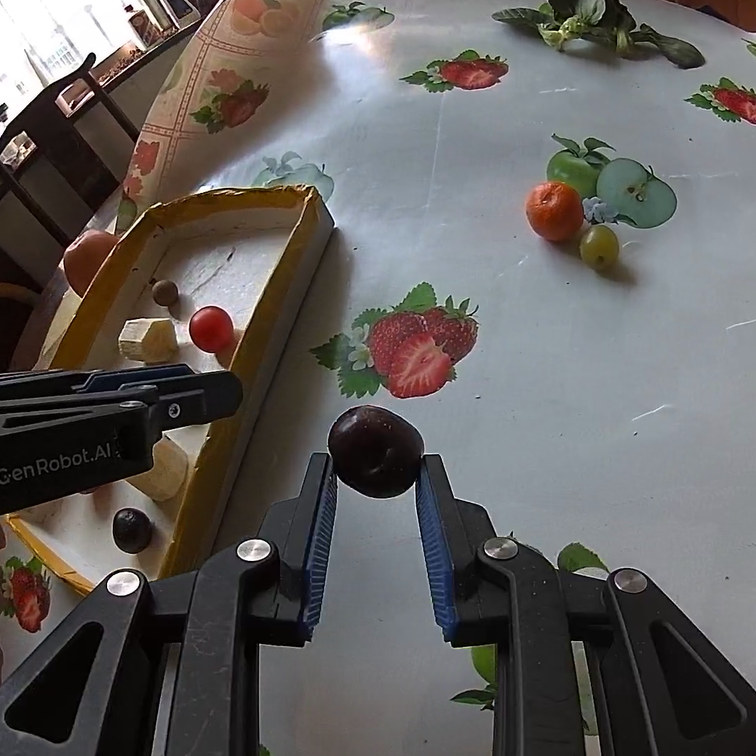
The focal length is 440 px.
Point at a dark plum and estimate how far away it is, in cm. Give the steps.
Position in the image: (376, 452)
Edge pixels: (355, 490), (394, 413)
Span in the image = √((394 - 355)² + (490 - 413)²) = 86 px
True span ≈ 2.4 cm
Depth = focal length × true span / span in the image = 440 × 2.4 / 86 = 12.3 cm
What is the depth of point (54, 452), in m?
0.08
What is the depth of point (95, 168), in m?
0.98
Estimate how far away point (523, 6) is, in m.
0.34
